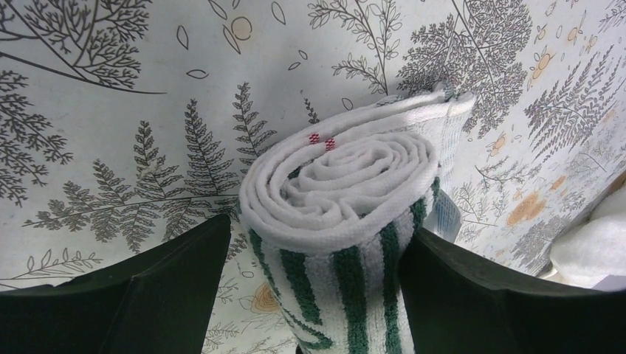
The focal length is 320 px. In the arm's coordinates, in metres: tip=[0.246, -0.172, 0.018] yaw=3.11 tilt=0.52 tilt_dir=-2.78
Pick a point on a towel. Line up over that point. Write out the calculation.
Towel: at (339, 191)
Going straight down, the gripper lands at: (308, 221)
Offset right in the image ~ 0.003 m
Offset up in the image ~ 0.033 m
Image right, in the arm's axes = (cos(yaw), sin(yaw)) = (cos(3.11), sin(3.11)) = (-1.000, 0.032)
Image up, in the arm's axes = (-sin(yaw), cos(yaw)) = (-0.032, -1.000)
Move = offset right * image right + offset up * image up = 0.003 * (-1.000, 0.032) + 0.033 * (-0.032, -1.000) = (-0.004, -0.033) m
Goal = tip + move = (0.246, -0.172) + (-0.004, -0.033) = (0.242, -0.205) m
Length of the move = sqrt((-0.004)**2 + (-0.033)**2) = 0.033 m
Lined up already (within 0.02 m)? 0.033 >= 0.02, so no
